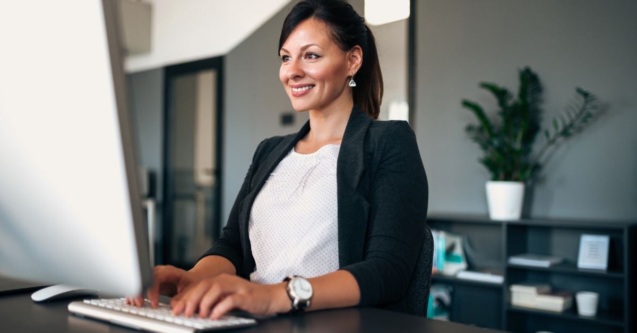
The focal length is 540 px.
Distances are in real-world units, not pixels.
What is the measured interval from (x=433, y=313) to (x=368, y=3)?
7.75 ft

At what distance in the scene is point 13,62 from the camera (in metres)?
0.55

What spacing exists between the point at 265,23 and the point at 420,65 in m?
1.84

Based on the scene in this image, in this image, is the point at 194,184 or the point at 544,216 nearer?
the point at 544,216

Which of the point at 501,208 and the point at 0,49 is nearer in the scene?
the point at 0,49

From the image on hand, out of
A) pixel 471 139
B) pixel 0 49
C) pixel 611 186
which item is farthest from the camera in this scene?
pixel 471 139

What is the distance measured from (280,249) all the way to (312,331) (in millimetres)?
587

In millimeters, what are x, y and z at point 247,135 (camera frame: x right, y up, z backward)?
(-698, 303, -5312)

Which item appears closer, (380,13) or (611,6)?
(611,6)

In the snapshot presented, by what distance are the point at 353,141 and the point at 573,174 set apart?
2.40 meters

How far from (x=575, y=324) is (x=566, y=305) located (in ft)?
0.85

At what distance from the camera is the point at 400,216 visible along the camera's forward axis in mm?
1105

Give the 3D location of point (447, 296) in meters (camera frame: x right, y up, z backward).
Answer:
(0.83, -0.84, -3.49)

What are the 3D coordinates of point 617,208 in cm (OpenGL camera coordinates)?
(171, -24, -309)

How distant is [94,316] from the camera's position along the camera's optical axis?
0.79 meters

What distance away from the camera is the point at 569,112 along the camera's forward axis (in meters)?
3.23

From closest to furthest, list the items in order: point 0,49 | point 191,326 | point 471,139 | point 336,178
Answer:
point 0,49 → point 191,326 → point 336,178 → point 471,139

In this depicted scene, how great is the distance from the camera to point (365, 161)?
125 centimetres

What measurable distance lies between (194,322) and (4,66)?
1.22 feet

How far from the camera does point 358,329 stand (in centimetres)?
73

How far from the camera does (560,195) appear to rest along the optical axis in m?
3.28

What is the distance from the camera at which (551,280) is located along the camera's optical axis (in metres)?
3.27

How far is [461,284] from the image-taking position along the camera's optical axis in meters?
3.58
